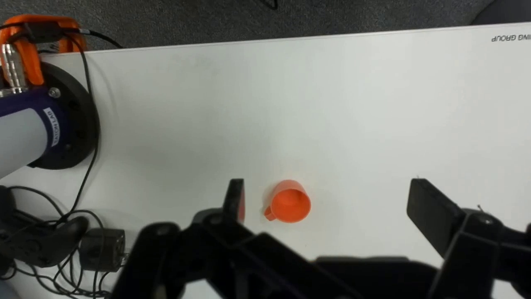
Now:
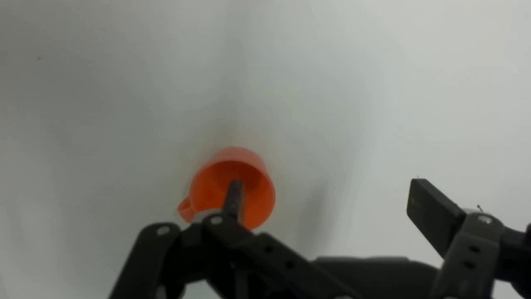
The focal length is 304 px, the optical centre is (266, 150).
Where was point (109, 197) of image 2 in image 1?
hidden
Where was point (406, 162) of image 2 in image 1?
[375, 172]
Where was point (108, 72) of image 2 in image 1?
[224, 154]
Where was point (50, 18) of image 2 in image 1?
[197, 135]
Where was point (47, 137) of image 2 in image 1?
[196, 186]
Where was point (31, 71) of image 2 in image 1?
[188, 158]
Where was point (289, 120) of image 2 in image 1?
[312, 161]
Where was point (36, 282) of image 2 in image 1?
hidden
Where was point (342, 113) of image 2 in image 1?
[337, 154]
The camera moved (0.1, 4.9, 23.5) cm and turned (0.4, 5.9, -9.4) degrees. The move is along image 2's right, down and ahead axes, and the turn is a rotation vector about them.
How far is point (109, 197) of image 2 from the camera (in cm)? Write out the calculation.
In image 1: hidden, so can't triangulate
Depth by eye ≈ 25.0 cm
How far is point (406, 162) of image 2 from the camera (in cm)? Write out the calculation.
In image 1: (375, 172)
Lens distortion: small
Corrected for the turn = (375, 172) rotated by (-0.4, -5.9, 9.4) degrees = (336, 188)
Parallax in x = 336 − 406 = -70 px
Pixels from centre = 336 − 266 = 70 px
Depth = (focal length × move right − pixels from centre × move ahead) ÷ parallax = (304 × 0.1 − 70 × 23.5) ÷ (-70) = (30.4 − 1645) ÷ (-70) = -1614.6 ÷ (-70) = 23.1 cm
